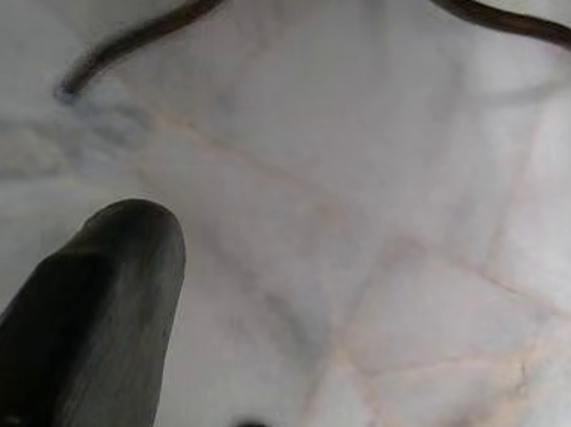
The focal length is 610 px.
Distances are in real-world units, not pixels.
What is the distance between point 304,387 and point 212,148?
0.911ft

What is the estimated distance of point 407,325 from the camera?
63.3cm

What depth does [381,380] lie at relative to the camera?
24.54 inches

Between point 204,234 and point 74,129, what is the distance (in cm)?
19.8

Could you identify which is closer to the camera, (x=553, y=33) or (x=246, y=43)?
(x=553, y=33)

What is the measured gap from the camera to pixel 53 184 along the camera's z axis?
69.2 centimetres

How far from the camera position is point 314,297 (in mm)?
644

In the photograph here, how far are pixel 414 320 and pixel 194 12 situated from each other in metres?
0.378

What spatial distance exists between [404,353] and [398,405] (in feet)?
0.174

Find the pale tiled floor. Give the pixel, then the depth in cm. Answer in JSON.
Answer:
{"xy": [346, 178], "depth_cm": 66.9}

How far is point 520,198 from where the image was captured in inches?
25.69

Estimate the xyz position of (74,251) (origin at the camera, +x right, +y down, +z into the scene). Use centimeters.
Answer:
(-2.7, 0.5, 7.9)

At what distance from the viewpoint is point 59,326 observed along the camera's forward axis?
64 millimetres

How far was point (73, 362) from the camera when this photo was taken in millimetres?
62

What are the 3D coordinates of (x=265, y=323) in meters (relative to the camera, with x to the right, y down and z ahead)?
(-0.020, 0.117, 0.642)

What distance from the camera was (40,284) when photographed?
2.82 inches
